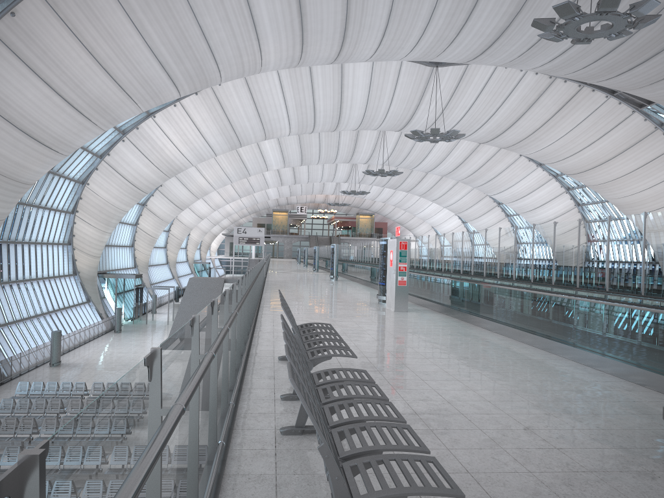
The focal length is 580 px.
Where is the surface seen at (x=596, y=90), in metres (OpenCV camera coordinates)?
(18.36, -10.99, 39.87)

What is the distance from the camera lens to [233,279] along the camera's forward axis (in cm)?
2801

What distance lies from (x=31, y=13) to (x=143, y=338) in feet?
82.1

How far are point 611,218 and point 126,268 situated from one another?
5362 cm

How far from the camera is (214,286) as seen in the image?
2703cm

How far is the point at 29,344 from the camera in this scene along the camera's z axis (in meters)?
31.5

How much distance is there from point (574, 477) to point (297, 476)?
5.86ft

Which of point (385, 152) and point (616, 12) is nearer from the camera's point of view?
point (616, 12)

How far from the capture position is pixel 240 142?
45.0 metres

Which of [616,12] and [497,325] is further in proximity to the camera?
[616,12]

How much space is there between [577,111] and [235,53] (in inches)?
1079

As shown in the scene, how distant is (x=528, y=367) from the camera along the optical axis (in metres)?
7.41

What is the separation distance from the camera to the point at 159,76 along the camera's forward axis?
25.3 meters

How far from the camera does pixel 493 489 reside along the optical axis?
11.4 ft

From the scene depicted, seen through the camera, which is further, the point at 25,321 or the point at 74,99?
the point at 25,321

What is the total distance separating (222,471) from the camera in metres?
3.58

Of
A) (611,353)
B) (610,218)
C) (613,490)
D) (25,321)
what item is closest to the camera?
(613,490)

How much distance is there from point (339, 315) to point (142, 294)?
38.3 metres

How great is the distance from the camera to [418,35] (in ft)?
89.4

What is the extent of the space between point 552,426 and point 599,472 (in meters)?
1.01

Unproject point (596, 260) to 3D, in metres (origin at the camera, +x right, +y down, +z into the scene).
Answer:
(4.80, 0.21, 10.42)

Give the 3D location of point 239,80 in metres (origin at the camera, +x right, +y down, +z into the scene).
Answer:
(-6.11, -11.18, 38.05)

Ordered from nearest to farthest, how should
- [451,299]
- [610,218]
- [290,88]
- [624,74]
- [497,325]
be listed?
[610,218], [497,325], [451,299], [624,74], [290,88]
